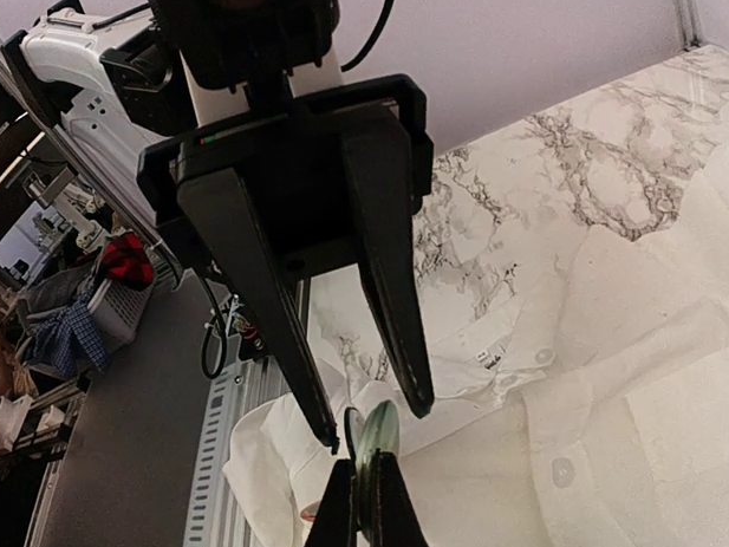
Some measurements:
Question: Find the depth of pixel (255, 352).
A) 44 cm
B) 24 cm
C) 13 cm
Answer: A

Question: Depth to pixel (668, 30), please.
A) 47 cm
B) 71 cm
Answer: A

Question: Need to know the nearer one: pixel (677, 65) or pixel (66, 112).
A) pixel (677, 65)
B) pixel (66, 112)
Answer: B

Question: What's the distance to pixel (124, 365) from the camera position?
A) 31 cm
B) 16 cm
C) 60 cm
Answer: C

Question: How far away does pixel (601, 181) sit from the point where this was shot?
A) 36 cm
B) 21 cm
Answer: A

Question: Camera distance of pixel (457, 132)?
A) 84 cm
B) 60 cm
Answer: B

